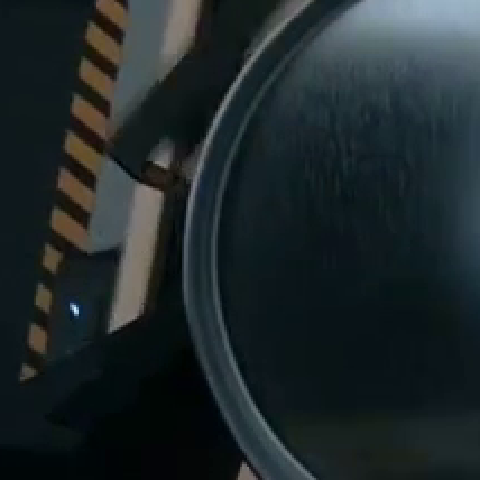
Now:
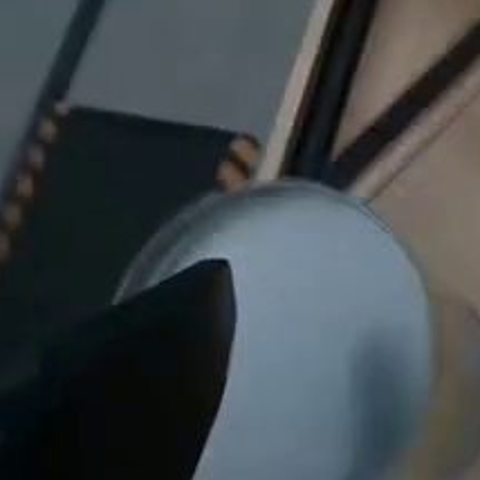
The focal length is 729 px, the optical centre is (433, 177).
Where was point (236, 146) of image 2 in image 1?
[101, 5]
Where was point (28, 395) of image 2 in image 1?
on the gripper
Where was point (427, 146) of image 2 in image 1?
out of view
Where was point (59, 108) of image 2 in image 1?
out of view
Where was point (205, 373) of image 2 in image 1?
on the gripper
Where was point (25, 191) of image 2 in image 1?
out of view
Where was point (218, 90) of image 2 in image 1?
out of view
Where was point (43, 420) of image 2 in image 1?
on the gripper
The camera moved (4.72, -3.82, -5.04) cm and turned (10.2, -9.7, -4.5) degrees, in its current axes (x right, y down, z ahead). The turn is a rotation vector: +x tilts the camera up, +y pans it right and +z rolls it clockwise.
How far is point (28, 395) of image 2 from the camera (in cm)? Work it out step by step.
In image 1: it moves with the camera, so can't triangulate
Depth by eye ≈ 6.5 cm
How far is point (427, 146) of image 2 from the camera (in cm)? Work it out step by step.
In image 1: out of view, so can't triangulate
Depth by eye ≈ 25.1 cm
